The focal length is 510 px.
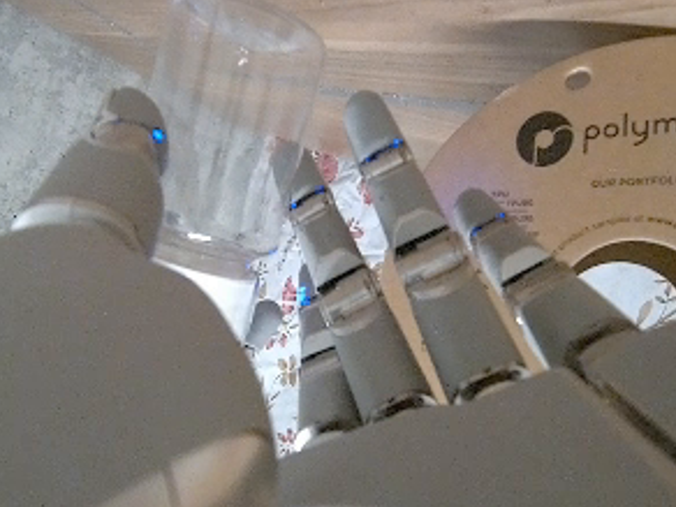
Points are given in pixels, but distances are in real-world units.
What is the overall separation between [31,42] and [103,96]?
111mm

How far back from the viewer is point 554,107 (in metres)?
0.22

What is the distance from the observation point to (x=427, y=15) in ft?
0.89

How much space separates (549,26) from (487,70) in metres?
0.07

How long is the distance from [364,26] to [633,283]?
192 mm

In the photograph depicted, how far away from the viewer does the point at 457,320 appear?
117mm

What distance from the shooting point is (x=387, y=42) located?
12.52 inches

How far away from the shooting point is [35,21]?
687mm

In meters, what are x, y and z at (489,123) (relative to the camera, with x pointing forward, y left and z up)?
(0.228, -0.063, 0.050)

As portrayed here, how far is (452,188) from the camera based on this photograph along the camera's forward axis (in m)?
0.23

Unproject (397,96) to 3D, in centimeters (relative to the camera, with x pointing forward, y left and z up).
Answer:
(40.4, -4.3, 10.8)

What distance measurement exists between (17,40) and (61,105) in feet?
0.29

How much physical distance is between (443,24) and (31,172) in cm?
67.9

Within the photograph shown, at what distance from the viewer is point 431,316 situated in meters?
0.12

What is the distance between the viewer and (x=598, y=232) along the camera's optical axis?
20.5 centimetres

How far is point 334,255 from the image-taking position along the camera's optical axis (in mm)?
152

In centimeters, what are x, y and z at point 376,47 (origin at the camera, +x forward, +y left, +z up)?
(33.1, -2.2, 11.6)

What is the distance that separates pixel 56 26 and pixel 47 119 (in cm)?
12.5
